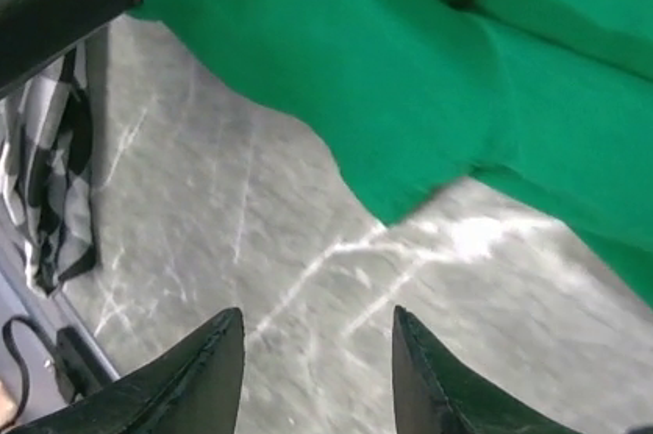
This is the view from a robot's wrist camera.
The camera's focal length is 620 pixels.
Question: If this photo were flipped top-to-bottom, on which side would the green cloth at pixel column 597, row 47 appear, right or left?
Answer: right

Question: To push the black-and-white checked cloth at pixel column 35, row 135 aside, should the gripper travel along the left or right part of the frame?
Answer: left

